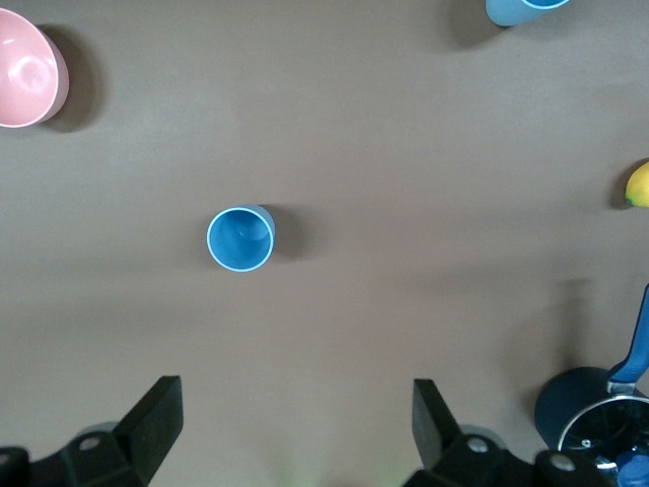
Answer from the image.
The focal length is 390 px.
How far left or right should I steer the arm to line up with the blue cup located at (241, 230), in cm?
Should be 11 centimetres to the left.

up or down, tool frame, gripper line to the blue cup located at (241, 230), how far
[cm]
Looks like 3 centimetres up.

how far ahead of the gripper tips is the blue cup located at (241, 230) along its axis
[cm]
The blue cup located at (241, 230) is 41 centimetres ahead.

